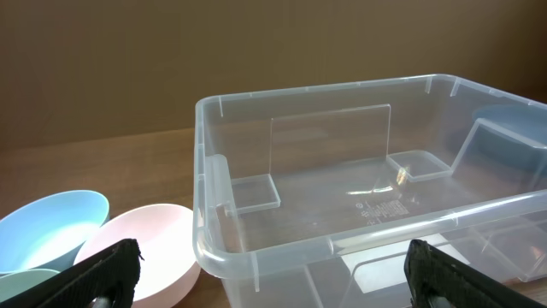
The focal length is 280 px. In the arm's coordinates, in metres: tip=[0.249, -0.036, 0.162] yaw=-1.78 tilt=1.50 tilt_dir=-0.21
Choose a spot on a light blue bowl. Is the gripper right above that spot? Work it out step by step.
Light blue bowl: pixel (46, 230)
Where the gripper would land: below the image
Gap right in the image ≈ -0.280 m
Gap up in the image ≈ 0.176 m
Image right, in the arm's axes = (cos(yaw), sin(yaw)) = (cos(-1.78), sin(-1.78)) = (-0.208, -0.978)
Image up, in the arm's axes = (-sin(yaw), cos(yaw)) = (0.978, -0.208)
Move = gap right × image right + gap up × image up = -0.280 × (-0.208, -0.978) + 0.176 × (0.978, -0.208) = (0.230, 0.237) m
Goal = tip + move = (0.249, -0.036) + (0.230, 0.237) = (0.479, 0.201) m
Length of the move = √(0.230² + 0.237²) = 0.330 m
Lined up (within 0.02 m)? 0.330 ≥ 0.02, so no
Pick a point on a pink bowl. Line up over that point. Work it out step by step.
Pink bowl: pixel (156, 223)
Where the gripper would land: below the image
Gap right in the image ≈ -0.136 m
Gap up in the image ≈ 0.164 m
Image right, in the arm's axes = (cos(yaw), sin(yaw)) = (cos(-1.78), sin(-1.78)) = (-0.208, -0.978)
Image up, in the arm's axes = (-sin(yaw), cos(yaw)) = (0.978, -0.208)
Move = gap right × image right + gap up × image up = -0.136 × (-0.208, -0.978) + 0.164 × (0.978, -0.208) = (0.189, 0.099) m
Goal = tip + move = (0.249, -0.036) + (0.189, 0.099) = (0.438, 0.063) m
Length of the move = √(0.189² + 0.099²) = 0.213 m
Lined up to begin with (within 0.02 m)? 0.213 ≥ 0.02, so no
